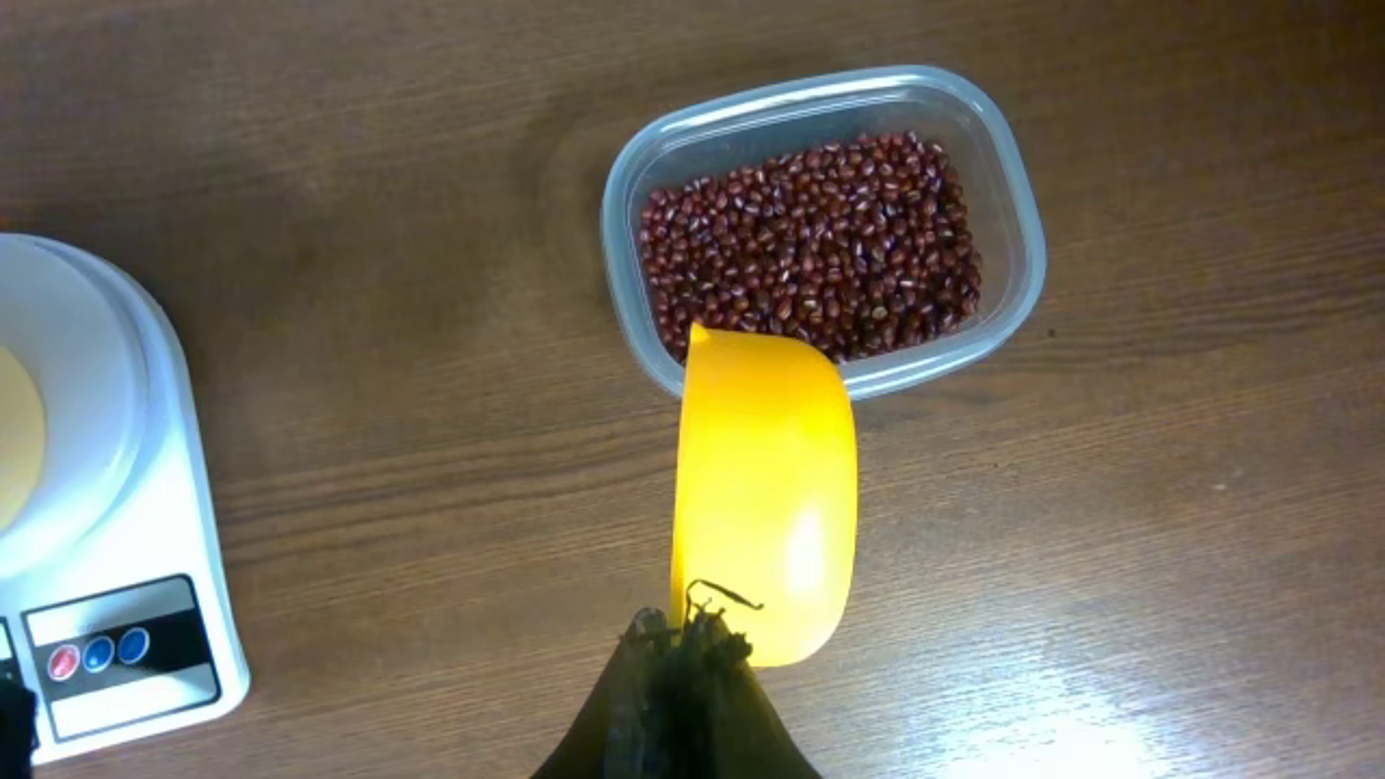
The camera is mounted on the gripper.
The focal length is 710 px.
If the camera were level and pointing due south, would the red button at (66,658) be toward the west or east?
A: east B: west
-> A
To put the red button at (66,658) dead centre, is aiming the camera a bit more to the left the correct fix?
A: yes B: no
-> A
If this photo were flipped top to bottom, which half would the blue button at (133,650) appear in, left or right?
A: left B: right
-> A
